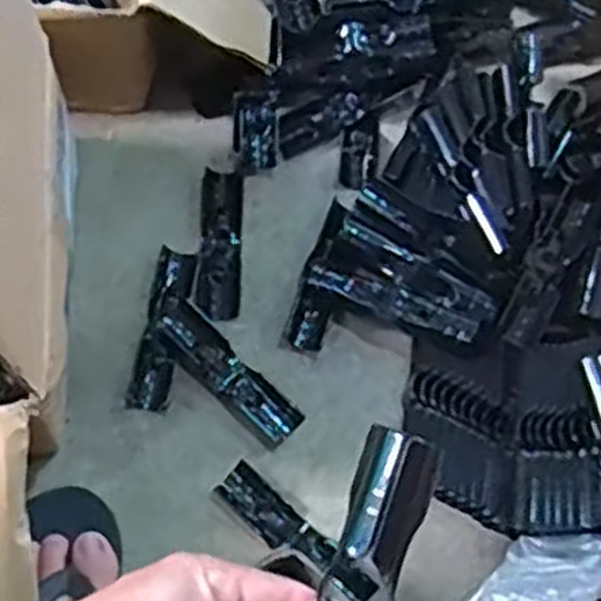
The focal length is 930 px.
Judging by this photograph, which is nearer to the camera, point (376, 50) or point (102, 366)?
point (102, 366)

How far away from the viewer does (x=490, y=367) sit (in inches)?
27.20

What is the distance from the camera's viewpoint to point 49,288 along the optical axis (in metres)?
0.577

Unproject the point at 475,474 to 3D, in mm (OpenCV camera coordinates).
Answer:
(122, 122, 664)

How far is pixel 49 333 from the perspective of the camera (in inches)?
22.42

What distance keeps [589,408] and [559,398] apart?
2.0 cm

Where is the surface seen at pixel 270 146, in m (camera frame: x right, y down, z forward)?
(-0.026, -0.128, 0.772)

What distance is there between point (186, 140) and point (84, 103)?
0.091 meters

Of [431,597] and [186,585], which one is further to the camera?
[431,597]

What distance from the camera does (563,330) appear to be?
2.206 feet

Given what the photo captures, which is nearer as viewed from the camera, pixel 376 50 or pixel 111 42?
pixel 111 42

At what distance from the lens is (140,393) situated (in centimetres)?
69.2

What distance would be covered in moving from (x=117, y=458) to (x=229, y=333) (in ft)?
0.418

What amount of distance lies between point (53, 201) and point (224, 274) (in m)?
0.172

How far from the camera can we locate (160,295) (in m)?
0.718

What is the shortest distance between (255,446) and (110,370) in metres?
0.124

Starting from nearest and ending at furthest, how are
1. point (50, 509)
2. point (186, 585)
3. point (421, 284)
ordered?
point (186, 585)
point (50, 509)
point (421, 284)

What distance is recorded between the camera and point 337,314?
0.734 m

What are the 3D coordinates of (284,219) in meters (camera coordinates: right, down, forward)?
(-0.013, -0.066, 0.759)

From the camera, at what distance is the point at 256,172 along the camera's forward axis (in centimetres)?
76.3

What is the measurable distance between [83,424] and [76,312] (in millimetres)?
87

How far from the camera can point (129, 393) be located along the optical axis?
0.692m

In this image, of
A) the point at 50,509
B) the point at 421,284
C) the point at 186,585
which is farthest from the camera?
the point at 421,284
